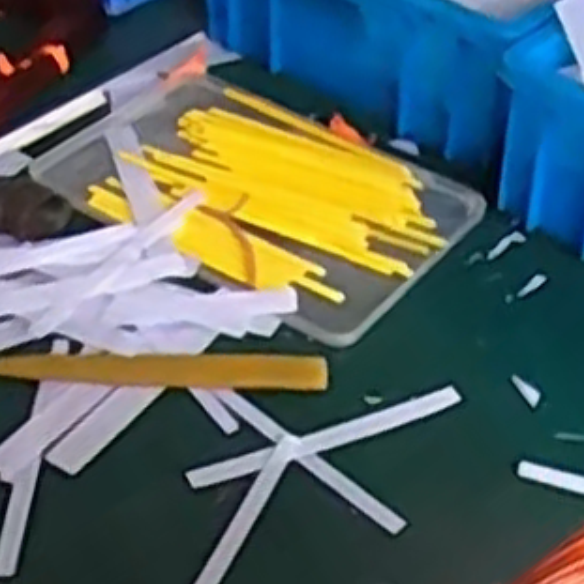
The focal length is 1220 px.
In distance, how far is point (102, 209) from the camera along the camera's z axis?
1.825 feet

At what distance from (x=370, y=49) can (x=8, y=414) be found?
0.252 metres

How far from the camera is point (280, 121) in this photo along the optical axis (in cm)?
61.2

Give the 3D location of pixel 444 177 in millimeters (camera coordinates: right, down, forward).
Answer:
(73, -55, 584)

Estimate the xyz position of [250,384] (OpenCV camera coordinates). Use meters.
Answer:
(-0.016, 0.036, 0.479)

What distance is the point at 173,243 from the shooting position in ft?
1.735

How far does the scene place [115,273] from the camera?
517mm

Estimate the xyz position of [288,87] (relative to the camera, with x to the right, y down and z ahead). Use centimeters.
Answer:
(-0.2, -10.7, 63.9)

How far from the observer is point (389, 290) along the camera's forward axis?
521 millimetres

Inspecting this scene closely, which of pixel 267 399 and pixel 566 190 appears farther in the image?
pixel 566 190

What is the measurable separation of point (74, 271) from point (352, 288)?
118mm

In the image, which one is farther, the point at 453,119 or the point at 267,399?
the point at 453,119

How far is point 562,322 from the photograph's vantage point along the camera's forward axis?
50.8 centimetres

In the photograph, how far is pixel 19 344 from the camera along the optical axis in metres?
0.496

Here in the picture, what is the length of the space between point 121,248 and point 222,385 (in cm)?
8.6

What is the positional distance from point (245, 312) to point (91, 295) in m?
0.064

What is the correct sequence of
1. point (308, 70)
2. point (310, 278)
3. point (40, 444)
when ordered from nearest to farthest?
point (40, 444)
point (310, 278)
point (308, 70)

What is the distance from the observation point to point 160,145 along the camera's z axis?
23.32 inches

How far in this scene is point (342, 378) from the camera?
480 mm

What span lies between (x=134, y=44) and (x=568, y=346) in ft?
0.996

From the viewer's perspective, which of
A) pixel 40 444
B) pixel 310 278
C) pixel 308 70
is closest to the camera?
pixel 40 444

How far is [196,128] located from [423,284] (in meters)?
0.148

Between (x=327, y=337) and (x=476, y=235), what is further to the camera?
(x=476, y=235)
